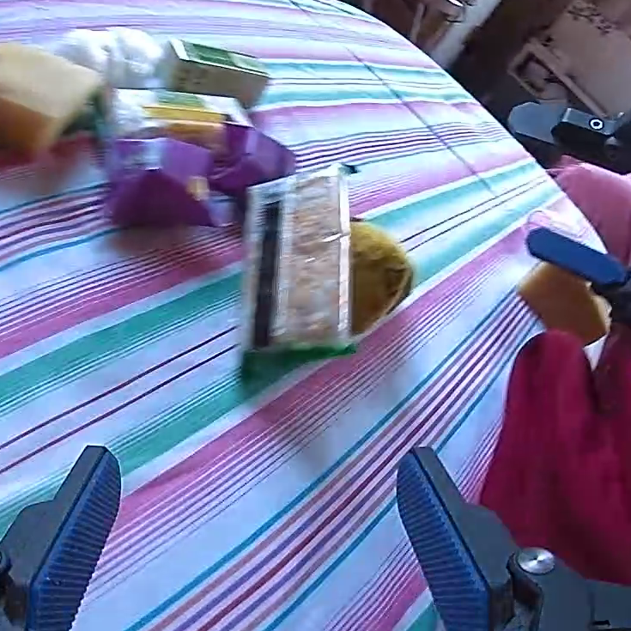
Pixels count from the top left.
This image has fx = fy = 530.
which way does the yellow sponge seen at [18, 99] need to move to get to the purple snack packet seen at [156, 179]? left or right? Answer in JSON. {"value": "right"}
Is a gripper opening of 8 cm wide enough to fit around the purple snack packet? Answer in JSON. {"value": true}
